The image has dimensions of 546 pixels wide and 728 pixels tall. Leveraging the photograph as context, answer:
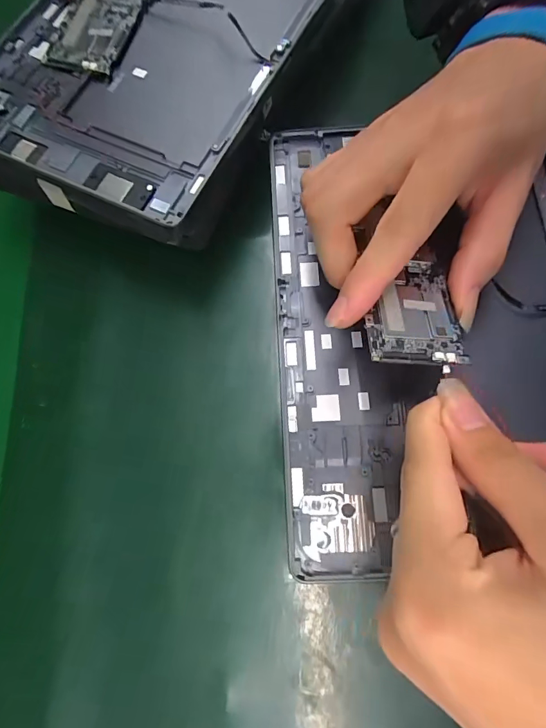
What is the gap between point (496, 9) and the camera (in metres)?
0.207

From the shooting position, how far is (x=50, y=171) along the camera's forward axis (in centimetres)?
21.8

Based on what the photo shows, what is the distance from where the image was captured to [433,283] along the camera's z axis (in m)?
0.190

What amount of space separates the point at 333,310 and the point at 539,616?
0.121m

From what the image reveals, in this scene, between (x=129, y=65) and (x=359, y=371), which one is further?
(x=129, y=65)

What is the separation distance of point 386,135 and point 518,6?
111mm

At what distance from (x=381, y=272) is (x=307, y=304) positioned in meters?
0.063

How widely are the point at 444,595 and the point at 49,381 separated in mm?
237

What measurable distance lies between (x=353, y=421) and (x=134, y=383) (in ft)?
0.488

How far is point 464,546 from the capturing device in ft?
0.367

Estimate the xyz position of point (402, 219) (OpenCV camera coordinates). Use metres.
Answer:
(0.053, -0.059, 0.163)

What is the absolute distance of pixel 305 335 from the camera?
8.57 inches

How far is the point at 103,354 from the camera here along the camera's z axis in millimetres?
260

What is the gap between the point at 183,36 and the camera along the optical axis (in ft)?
0.824

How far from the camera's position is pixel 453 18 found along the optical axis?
22.3 cm

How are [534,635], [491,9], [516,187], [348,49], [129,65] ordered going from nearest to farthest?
[534,635] → [516,187] → [491,9] → [129,65] → [348,49]

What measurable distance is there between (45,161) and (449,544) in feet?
0.870

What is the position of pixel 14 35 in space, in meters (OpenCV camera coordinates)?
(-0.161, -0.204, 0.251)

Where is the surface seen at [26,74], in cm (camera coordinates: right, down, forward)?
(-14.8, -17.3, 24.1)

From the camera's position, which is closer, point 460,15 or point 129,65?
point 460,15

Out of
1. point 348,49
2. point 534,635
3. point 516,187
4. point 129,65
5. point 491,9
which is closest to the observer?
point 534,635

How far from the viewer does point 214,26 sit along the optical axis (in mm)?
246
